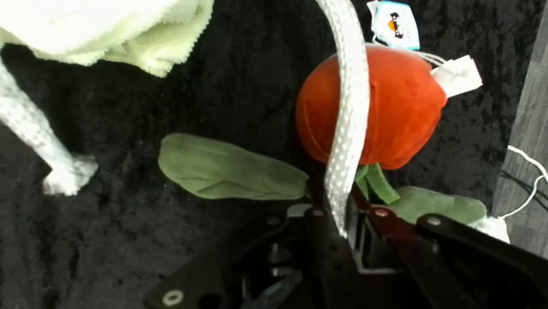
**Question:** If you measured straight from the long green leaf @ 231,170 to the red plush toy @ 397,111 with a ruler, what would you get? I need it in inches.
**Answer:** 3.9 inches

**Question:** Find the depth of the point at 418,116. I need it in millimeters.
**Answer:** 173 millimeters

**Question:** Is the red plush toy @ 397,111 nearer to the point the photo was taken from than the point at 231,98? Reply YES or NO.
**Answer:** YES

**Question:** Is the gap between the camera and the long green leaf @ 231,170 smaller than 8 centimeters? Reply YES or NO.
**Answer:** NO

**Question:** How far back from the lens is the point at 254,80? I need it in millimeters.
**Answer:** 205 millimeters

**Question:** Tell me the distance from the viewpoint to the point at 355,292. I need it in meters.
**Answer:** 0.078 meters

